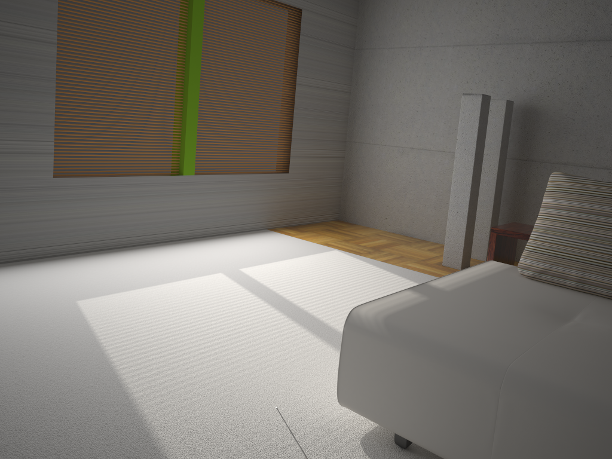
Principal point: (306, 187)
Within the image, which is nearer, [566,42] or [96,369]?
[96,369]

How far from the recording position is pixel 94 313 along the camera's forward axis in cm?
328

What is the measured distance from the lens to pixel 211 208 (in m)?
5.58

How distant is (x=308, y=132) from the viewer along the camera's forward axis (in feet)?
21.5

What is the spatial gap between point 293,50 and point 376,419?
5.10m

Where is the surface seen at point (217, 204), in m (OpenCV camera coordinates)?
(-0.94, 0.18, 5.64)

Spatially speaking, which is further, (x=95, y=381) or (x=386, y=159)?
(x=386, y=159)

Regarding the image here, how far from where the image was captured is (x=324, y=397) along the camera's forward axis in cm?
250

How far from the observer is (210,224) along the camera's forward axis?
5603 mm

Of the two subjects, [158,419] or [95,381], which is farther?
[95,381]

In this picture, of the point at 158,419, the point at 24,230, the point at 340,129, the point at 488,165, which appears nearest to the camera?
the point at 158,419

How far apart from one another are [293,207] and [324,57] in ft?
6.23

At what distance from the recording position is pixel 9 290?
11.7 feet

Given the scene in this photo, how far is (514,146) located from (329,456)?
445 centimetres

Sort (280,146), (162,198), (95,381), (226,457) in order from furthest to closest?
(280,146)
(162,198)
(95,381)
(226,457)

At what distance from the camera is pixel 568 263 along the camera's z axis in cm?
281

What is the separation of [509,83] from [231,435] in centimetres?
482

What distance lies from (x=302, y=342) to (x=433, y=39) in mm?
4393

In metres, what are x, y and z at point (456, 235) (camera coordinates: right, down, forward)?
(1.46, 0.47, 5.12)

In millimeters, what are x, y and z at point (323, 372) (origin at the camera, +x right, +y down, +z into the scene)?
(89, 966, 2761)

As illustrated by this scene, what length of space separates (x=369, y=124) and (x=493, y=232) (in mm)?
3687

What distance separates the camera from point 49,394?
2.33 meters

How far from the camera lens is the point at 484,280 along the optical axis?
2853 mm
